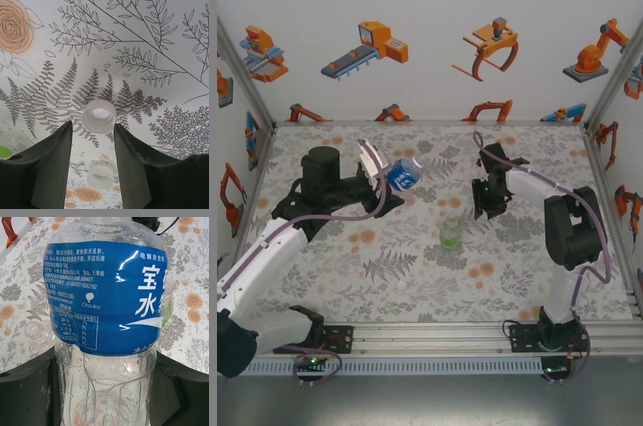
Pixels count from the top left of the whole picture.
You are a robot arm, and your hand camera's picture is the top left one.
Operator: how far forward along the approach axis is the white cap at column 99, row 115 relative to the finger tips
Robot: Approximately 0.3 inches
